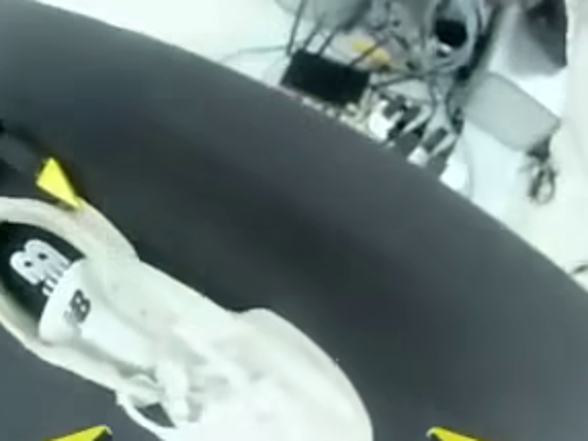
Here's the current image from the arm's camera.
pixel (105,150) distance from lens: 31.3 cm
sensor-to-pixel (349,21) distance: 100.7 cm
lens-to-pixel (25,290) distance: 24.5 cm
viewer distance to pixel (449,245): 31.4 cm
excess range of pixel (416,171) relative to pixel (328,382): 8.4 cm
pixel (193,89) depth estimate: 32.8 cm
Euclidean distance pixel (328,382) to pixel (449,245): 14.5 cm
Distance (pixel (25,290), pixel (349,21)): 99.1 cm
